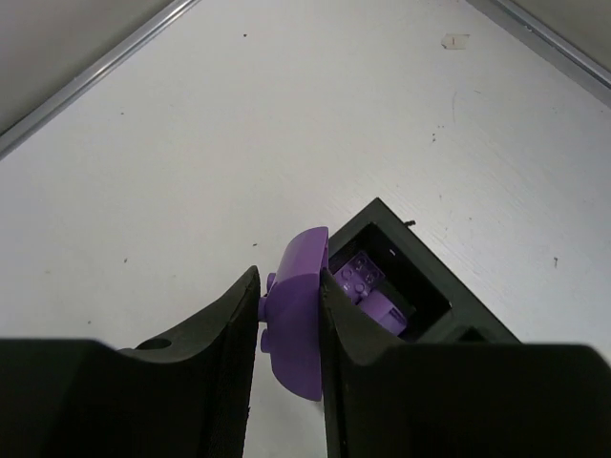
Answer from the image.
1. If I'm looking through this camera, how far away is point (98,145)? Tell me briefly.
Approximately 0.435 m.
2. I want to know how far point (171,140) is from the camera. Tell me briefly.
The camera is 0.428 m from point (171,140).
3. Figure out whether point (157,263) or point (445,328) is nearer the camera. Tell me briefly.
Point (445,328).
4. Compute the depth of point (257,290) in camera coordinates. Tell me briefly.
Looks like 0.128 m.
